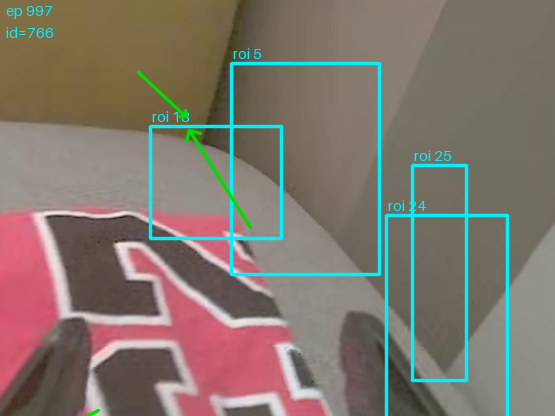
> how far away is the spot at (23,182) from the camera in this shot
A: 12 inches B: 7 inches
A
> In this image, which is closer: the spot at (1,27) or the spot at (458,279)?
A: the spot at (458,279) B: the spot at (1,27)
B
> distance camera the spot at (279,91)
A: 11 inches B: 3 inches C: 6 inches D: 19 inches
D
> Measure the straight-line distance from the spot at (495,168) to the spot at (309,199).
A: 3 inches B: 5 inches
B
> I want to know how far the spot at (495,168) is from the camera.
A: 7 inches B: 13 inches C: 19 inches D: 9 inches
C
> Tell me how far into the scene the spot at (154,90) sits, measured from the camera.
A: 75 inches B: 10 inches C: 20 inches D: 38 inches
C
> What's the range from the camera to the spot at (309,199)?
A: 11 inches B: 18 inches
B
